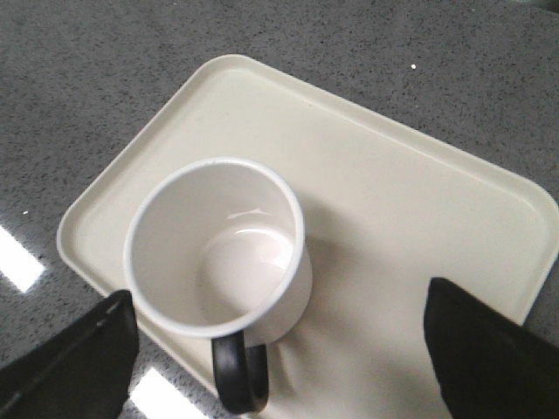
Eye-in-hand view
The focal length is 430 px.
hmm, the mug at (218, 271)... left of my hand or right?
=> The side of the gripper that the mug at (218, 271) is on is the left.
how far till the fingertips are even with the mug at (218, 271)
=> The fingertips would come level with the mug at (218, 271) after a forward move of 6.7 inches.
